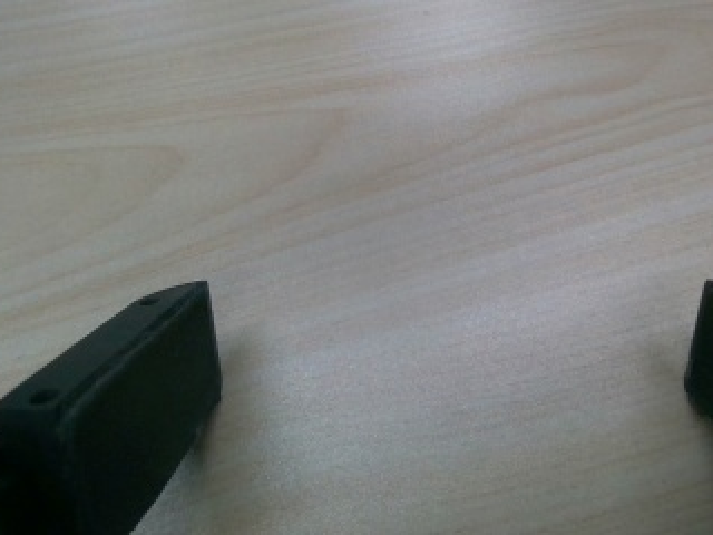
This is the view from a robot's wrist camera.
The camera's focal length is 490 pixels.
How much farther from the camera is the surface at (600, 150) than the surface at (604, 417)? No need to be exact.
~0.03 m
How far is the surface at (426, 128) to the surface at (653, 152)? No need to be exact.
~0.06 m
If you measured straight from the surface at (600, 150) to the surface at (493, 469) with a ruler, what would you get? No need to be exact.
~0.08 m
the depth at the surface at (558, 306)? No need to be exact.
~0.10 m
From where this photo was taken, how far away is the surface at (272, 224)? No need to be exact.
~0.12 m
What's the depth to the surface at (493, 469)? No need to be exact.
~0.08 m
Camera distance of the surface at (426, 128)? No need to be exact.
~0.13 m
